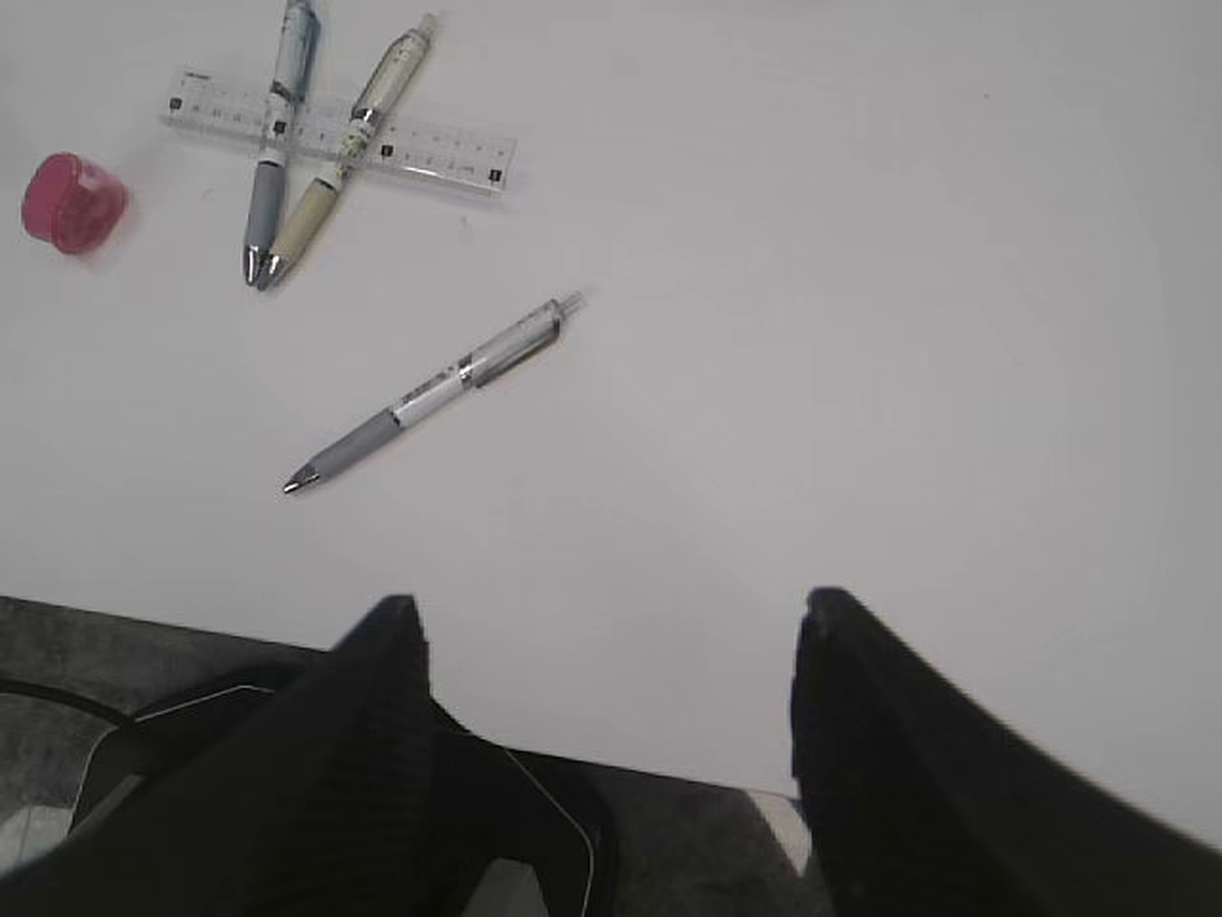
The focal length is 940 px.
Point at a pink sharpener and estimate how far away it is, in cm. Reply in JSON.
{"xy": [73, 201], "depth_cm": 40.1}
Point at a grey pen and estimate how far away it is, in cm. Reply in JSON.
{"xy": [520, 342], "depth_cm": 39.8}
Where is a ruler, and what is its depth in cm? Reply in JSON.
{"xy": [205, 104], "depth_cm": 42.4}
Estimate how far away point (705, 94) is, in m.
0.426
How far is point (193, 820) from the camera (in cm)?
7.1
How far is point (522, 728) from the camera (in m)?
0.377
